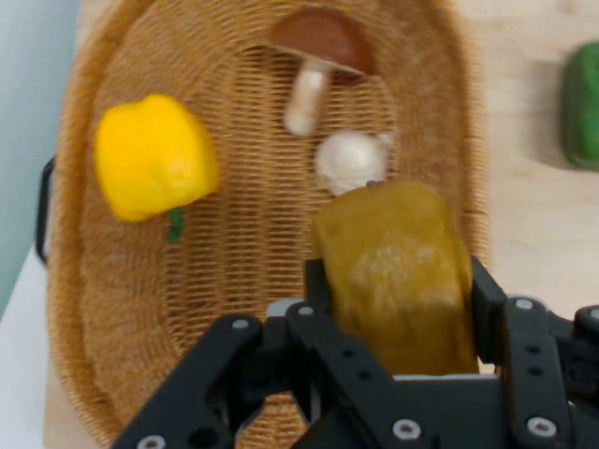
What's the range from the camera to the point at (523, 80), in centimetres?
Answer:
Roughly 40.4 centimetres.
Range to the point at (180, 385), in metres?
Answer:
Close to 0.115 metres.
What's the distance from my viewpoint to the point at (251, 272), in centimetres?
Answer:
About 40.2 centimetres from the camera.
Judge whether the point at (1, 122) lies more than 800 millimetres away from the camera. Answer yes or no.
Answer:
No.
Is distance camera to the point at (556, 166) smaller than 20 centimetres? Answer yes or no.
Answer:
No.
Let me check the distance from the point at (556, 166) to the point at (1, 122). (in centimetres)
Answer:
Around 41.4 centimetres, point to point.
